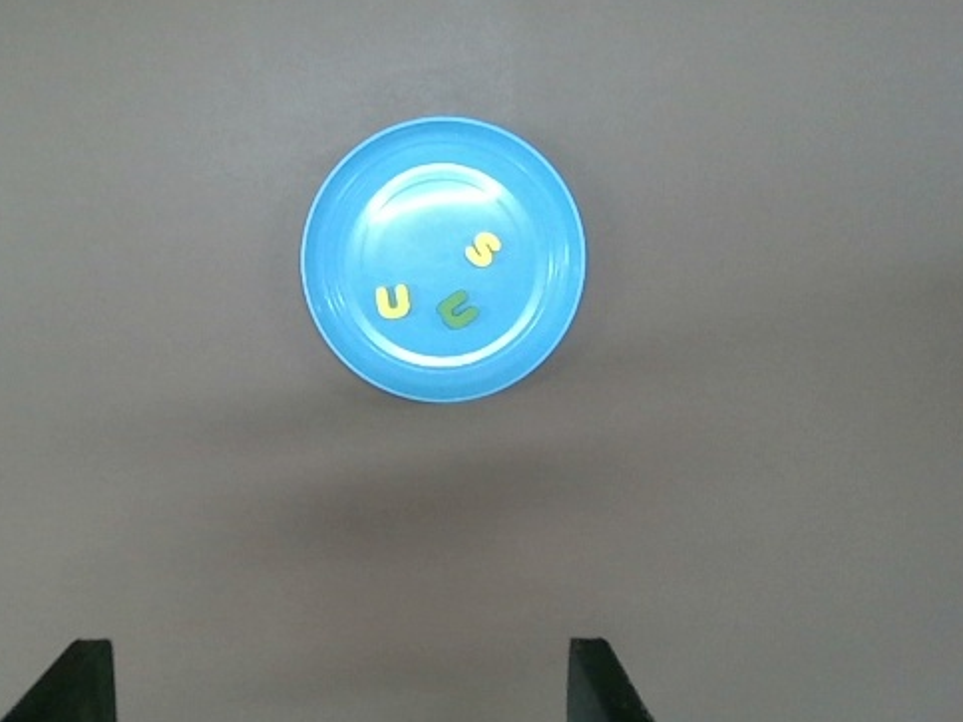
Q: Set the gripper width for the round mid-blue plate: how wide is it?
A) 7.7 inches B) 16.9 inches C) 37.1 inches D) 3.5 inches
A: A
Q: Let me know the depth of the round mid-blue plate.
A) 7.4 inches B) 21.7 inches C) 12.6 inches
A: B
